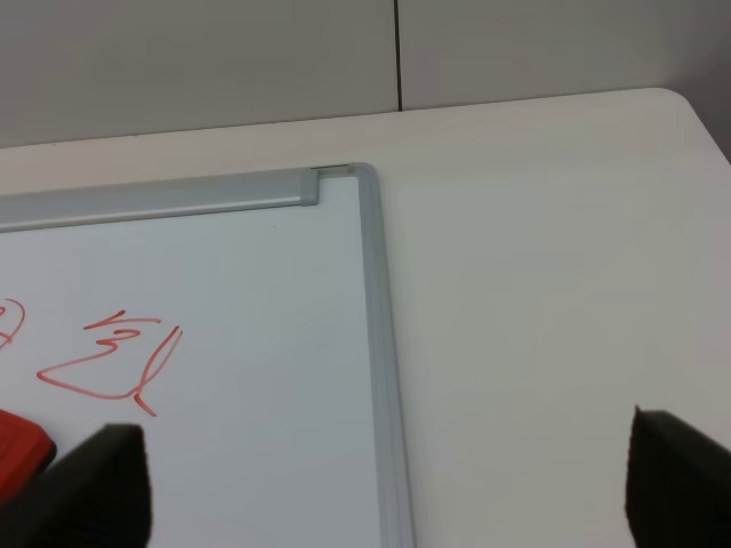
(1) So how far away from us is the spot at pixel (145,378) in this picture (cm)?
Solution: around 47.3 cm
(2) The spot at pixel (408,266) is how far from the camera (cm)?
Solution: around 53.2 cm
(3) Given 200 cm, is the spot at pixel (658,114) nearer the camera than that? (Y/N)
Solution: Y
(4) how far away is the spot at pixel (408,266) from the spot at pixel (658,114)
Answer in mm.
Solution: around 299 mm
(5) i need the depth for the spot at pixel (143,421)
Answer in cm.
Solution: around 44.8 cm
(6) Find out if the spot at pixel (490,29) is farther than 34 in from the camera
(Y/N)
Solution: N
